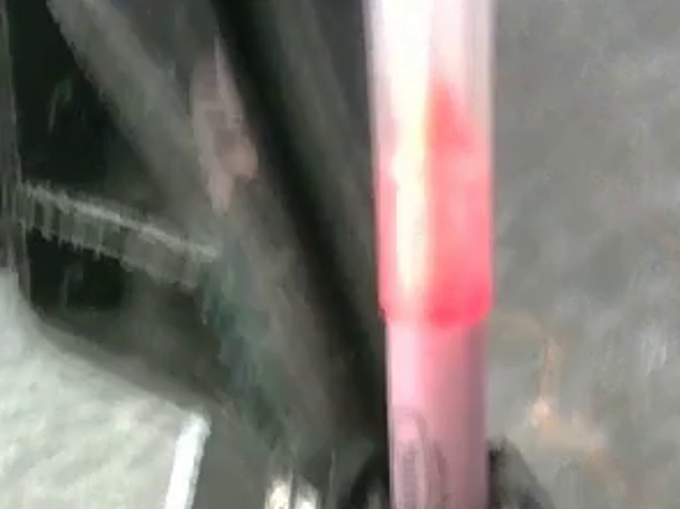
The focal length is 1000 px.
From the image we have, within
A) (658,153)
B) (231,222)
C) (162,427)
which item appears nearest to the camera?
(231,222)

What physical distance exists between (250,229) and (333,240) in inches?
0.55

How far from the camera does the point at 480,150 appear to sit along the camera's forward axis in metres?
0.106

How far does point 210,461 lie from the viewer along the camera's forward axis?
437 mm

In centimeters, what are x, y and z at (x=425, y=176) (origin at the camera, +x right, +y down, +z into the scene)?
(0.9, -0.8, 10.5)

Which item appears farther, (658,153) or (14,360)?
(14,360)

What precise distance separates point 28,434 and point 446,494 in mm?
465

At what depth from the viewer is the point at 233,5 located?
5.79 inches

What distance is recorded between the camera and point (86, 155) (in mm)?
169

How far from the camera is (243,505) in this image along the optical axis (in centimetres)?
40.9

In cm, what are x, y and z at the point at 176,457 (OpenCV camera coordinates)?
(-7.3, 9.2, 45.4)

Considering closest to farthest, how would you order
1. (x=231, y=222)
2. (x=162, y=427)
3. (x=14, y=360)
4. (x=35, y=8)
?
(x=231, y=222), (x=35, y=8), (x=162, y=427), (x=14, y=360)

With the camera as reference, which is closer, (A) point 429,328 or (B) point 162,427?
(A) point 429,328

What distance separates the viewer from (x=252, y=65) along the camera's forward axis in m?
0.147

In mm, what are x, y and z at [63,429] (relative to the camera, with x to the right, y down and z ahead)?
(-139, 90, 519)

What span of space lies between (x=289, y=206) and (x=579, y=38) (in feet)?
1.233

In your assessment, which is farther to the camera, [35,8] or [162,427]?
[162,427]

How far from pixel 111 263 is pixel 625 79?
1.063 feet

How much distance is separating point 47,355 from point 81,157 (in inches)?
16.92

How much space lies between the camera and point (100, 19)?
0.451 feet

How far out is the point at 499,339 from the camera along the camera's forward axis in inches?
15.21

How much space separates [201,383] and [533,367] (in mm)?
243

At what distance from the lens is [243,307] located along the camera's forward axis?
0.126m
